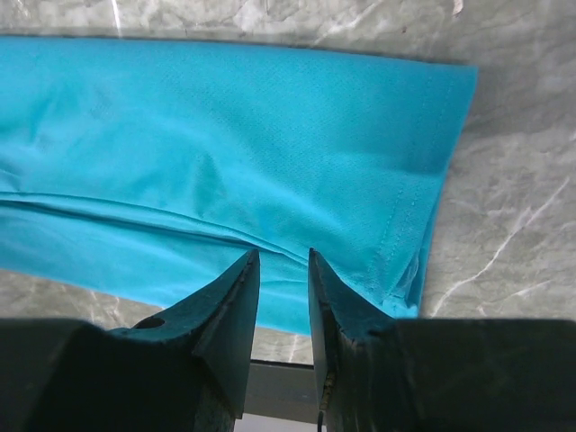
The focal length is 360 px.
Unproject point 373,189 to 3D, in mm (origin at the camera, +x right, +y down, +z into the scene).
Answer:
(41, -13, 183)

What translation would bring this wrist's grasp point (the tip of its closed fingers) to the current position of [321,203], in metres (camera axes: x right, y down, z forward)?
(0.020, -0.024, 0.049)

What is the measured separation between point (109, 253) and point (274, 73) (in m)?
0.212

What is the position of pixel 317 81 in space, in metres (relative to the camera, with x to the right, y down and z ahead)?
(0.010, -0.062, 0.164)

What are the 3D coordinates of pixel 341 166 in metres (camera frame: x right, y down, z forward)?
(0.024, -0.025, 0.183)

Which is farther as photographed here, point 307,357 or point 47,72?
point 307,357

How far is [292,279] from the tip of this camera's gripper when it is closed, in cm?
9.5

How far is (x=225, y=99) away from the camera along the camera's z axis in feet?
0.601

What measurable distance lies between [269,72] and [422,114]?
0.242 feet

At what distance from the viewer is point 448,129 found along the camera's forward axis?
15.4 cm

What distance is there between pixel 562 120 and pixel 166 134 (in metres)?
0.201

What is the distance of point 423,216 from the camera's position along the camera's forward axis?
18.2cm

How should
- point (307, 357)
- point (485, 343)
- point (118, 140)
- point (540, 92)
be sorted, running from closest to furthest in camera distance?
point (485, 343) → point (540, 92) → point (118, 140) → point (307, 357)

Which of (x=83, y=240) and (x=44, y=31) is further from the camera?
(x=83, y=240)

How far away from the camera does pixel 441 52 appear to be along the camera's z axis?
15.0 cm

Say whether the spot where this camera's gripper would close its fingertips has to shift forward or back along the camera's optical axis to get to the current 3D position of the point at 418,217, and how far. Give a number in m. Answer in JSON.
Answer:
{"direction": "forward", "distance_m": 0.034}

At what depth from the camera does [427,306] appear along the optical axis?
24.8 cm

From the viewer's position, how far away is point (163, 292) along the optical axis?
29.0 cm

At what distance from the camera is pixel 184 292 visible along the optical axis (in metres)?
0.281

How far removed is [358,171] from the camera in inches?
7.12

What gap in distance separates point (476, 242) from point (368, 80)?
0.117m

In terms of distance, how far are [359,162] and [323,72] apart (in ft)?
0.152

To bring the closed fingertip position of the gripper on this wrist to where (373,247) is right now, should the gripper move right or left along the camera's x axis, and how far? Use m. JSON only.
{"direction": "right", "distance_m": 0.049}

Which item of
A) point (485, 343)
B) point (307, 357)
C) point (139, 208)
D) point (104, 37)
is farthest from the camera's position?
point (307, 357)

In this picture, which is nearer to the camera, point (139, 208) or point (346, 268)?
point (346, 268)

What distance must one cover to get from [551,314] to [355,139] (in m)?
0.178

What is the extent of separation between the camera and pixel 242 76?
0.174 meters
